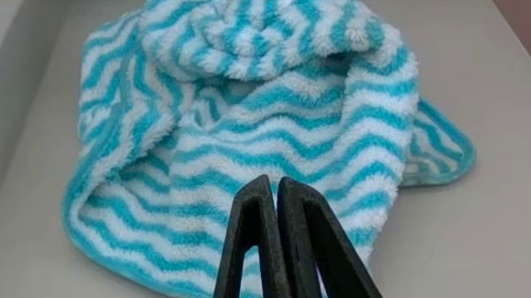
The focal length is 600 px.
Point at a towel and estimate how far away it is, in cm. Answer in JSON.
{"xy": [249, 82], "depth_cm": 34.2}
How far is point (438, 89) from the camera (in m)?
0.40
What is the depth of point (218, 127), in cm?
33.5
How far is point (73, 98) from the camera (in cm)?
40.5
